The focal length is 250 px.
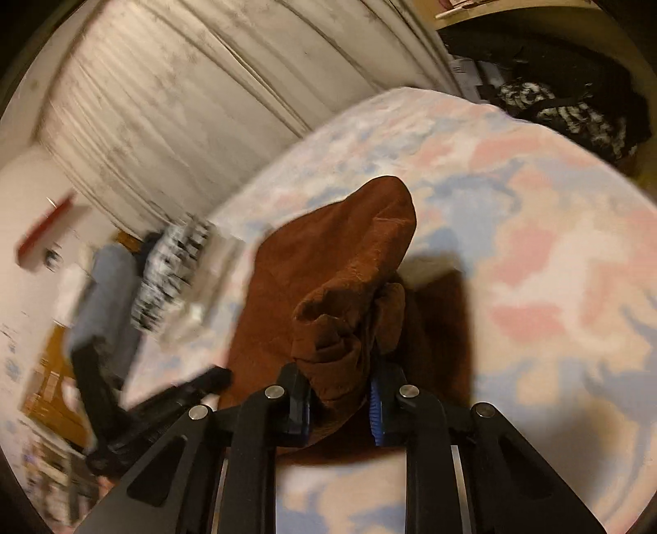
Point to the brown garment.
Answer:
(340, 311)

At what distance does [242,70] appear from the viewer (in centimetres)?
95.3

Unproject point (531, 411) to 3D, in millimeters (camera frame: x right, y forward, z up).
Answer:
(149, 129, -102)

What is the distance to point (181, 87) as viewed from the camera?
0.908 meters

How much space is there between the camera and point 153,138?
106.5cm

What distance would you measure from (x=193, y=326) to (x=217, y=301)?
9.2 cm

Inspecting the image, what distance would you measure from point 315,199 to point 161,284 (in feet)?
1.561

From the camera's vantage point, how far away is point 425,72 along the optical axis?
0.994 m

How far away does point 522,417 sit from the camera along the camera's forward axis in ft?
0.430

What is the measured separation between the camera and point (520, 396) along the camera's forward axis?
14.3cm

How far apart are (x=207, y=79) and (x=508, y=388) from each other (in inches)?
64.74

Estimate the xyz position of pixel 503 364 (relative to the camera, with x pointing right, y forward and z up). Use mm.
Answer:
(140, 168, -71)

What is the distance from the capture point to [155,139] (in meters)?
1.075

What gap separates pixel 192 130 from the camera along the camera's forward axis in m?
1.126

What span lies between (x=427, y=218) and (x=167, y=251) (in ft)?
2.226
